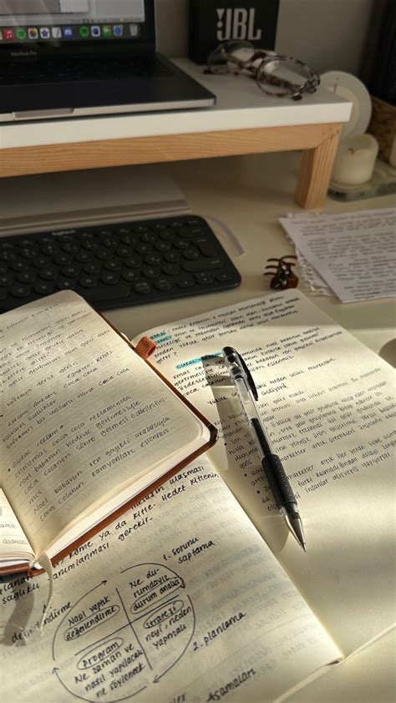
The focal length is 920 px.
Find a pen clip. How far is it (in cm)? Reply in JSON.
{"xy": [249, 378], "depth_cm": 65.3}
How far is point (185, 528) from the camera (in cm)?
57.2
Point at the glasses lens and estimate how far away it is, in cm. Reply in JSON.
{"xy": [285, 77], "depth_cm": 84.4}
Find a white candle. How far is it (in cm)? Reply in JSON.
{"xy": [355, 159], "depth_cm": 89.1}
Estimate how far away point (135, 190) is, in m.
0.857
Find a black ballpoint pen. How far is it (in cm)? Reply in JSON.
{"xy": [264, 443], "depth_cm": 61.3}
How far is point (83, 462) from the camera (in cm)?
58.0
